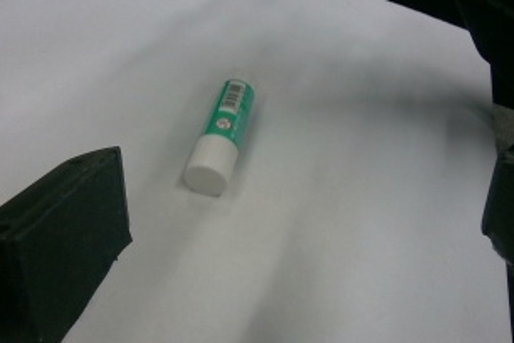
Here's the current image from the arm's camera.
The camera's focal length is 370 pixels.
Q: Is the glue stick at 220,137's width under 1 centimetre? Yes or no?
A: no
